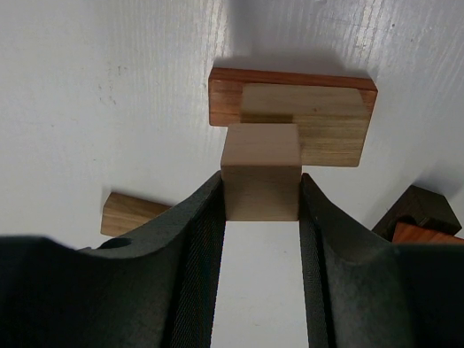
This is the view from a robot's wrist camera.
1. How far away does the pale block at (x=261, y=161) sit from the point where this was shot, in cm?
Around 12.4 cm.
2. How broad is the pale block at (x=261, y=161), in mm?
I'd estimate 29 mm.
